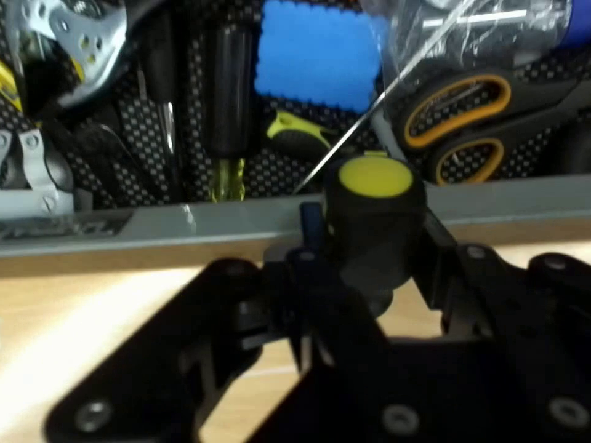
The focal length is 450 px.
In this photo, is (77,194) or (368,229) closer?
(368,229)

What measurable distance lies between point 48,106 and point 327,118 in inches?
6.83

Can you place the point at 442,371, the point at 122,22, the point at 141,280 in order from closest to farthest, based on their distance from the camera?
1. the point at 442,371
2. the point at 141,280
3. the point at 122,22

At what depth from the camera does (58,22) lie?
250 mm

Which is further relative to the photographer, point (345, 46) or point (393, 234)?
point (345, 46)

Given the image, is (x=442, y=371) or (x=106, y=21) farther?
(x=106, y=21)

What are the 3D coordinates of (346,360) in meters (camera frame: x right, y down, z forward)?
(0.009, 0.025, 0.080)

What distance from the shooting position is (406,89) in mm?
267

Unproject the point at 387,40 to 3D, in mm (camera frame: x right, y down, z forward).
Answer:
(51, -101, 252)

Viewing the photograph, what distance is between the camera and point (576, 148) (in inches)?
10.75

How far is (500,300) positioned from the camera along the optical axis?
9.7 centimetres

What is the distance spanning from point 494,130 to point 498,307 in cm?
21.4

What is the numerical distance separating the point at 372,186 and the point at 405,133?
15.2 cm

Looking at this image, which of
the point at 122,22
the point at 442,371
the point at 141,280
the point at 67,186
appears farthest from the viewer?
the point at 67,186

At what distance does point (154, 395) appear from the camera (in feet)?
0.265

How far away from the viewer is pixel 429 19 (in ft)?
0.810

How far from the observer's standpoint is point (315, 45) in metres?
0.248

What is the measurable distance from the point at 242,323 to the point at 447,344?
0.161 feet

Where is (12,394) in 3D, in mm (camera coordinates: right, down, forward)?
(-116, 71, 187)

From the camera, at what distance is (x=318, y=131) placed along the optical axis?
11.03 inches

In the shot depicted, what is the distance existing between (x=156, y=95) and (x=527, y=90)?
22.3 centimetres

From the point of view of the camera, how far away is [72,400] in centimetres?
8.0

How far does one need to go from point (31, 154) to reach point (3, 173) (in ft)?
0.081
